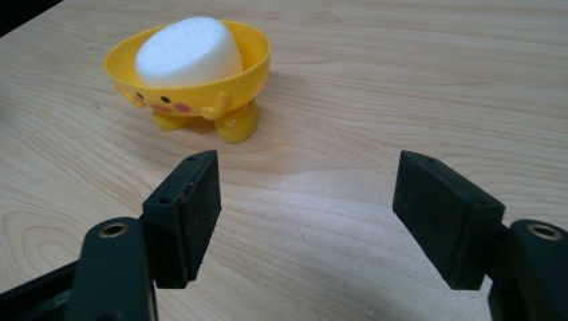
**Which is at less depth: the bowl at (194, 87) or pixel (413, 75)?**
The bowl at (194, 87).

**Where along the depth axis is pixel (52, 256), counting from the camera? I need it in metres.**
Approx. 0.180 m.

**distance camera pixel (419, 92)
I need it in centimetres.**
Approx. 20.1 cm.

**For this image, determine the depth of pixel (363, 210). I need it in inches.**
Approx. 6.2 in.

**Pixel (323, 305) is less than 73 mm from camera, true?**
No.

